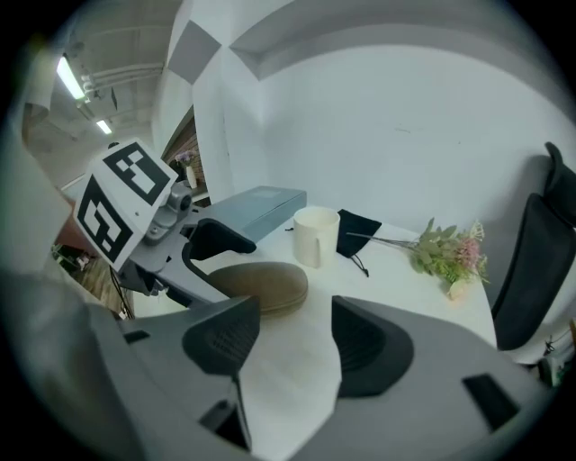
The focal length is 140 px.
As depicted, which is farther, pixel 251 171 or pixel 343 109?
pixel 251 171

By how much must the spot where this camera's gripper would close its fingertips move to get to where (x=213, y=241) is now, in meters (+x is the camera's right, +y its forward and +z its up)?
(-0.106, 0.073, 0.034)

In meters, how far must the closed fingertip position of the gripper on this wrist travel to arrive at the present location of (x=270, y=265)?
0.08

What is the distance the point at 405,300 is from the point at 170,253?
332mm

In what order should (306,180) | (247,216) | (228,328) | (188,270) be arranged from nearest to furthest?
(228,328) < (188,270) < (247,216) < (306,180)

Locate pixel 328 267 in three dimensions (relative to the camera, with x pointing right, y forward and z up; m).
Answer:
(0.072, 0.258, -0.078)

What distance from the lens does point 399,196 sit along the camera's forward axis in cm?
36.6

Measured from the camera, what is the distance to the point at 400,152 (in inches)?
12.25

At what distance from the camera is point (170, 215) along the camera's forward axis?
0.11 metres

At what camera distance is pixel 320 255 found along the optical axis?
0.23 meters

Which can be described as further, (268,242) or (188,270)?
(268,242)

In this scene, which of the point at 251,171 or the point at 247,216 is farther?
the point at 251,171

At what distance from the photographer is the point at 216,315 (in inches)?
2.22

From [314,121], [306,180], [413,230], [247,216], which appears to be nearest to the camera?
[247,216]

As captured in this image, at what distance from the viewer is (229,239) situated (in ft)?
0.61

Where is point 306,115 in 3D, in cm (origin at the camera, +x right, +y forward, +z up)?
(5.3, 42.5, 42.5)

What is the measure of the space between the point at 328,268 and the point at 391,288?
125mm

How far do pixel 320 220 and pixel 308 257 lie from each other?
0.08 metres

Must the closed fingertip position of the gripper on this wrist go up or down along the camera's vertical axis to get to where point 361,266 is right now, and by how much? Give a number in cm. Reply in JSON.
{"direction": "down", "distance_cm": 2.4}

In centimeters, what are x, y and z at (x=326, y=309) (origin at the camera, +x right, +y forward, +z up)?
(5.2, 18.8, -12.4)

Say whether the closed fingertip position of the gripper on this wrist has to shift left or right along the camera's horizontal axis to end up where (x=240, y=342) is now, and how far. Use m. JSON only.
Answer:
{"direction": "left", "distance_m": 0.026}

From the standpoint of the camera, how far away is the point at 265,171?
2.165 ft

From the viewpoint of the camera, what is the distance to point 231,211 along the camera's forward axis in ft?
1.20

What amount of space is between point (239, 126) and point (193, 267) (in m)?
0.61

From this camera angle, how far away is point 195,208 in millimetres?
161

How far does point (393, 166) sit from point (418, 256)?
0.28 meters

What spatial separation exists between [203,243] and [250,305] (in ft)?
0.43
